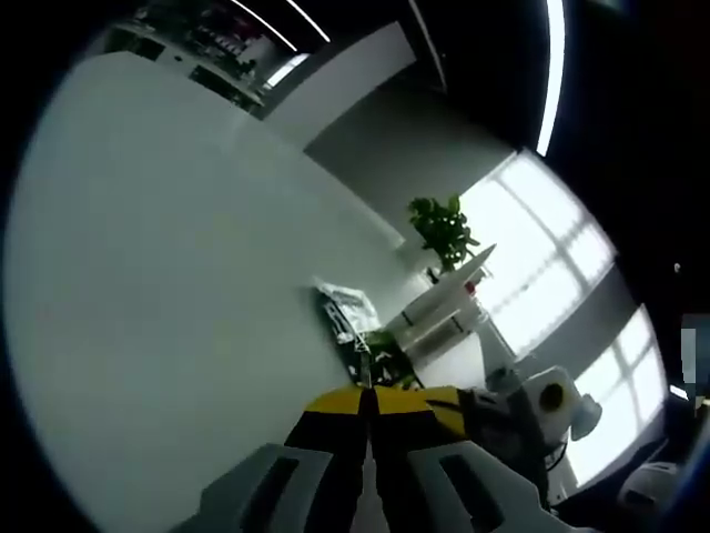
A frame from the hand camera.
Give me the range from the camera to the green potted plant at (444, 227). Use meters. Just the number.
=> 0.95
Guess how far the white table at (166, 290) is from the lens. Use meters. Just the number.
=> 0.10
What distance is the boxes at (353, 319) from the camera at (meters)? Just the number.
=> 0.26
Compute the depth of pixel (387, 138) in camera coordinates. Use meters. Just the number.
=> 2.74
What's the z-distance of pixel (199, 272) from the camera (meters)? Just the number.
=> 0.13
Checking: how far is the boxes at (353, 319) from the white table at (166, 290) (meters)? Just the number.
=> 0.19
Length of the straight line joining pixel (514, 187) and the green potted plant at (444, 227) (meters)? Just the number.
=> 1.93
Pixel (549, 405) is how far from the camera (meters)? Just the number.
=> 0.14
